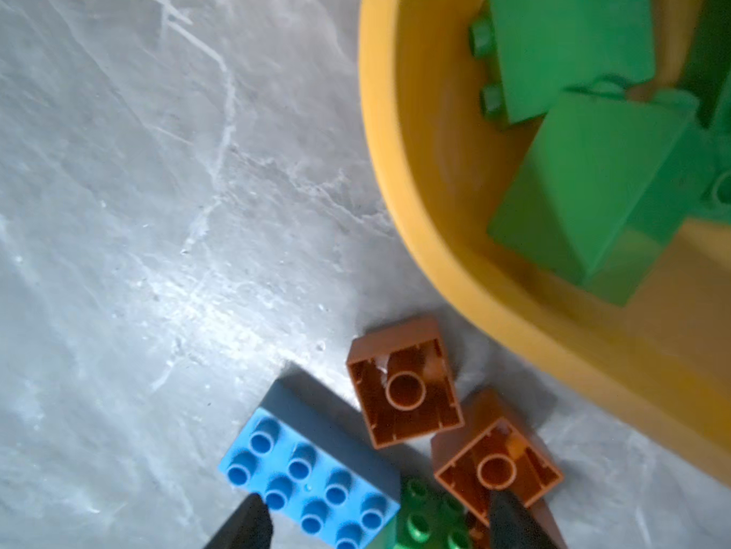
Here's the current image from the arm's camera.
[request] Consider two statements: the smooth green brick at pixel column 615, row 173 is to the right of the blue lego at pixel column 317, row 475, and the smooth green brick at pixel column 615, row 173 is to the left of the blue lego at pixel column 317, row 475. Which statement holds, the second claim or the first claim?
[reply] The first claim
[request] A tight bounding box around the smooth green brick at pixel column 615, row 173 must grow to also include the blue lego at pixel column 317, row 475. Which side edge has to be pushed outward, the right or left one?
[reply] Left
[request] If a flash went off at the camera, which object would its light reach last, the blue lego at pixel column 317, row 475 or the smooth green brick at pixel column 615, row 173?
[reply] The blue lego
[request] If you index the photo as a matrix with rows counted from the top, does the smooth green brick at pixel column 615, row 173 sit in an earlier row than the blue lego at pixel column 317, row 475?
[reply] Yes
